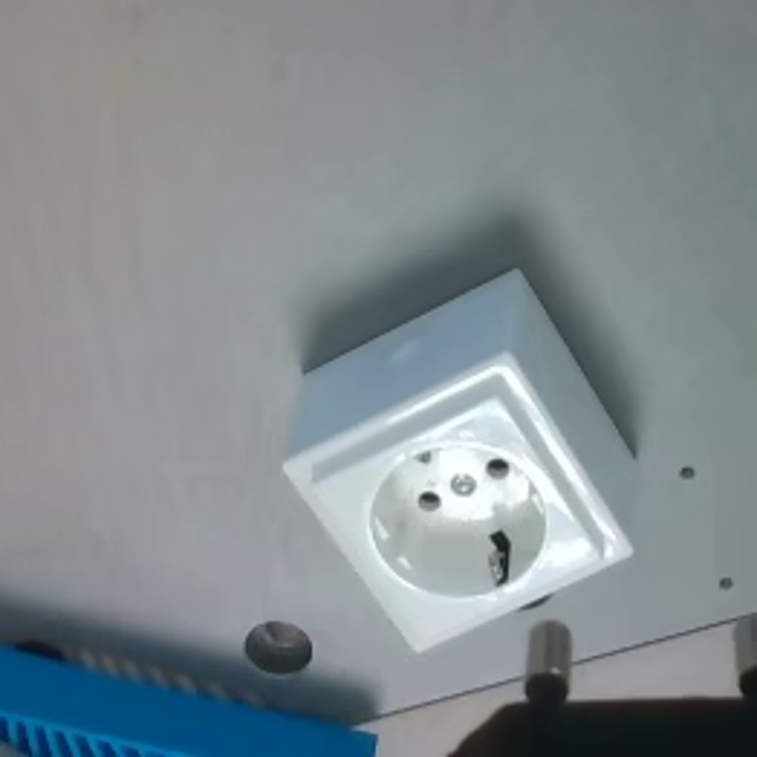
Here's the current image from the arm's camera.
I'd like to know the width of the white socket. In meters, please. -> Something like 0.073 m.
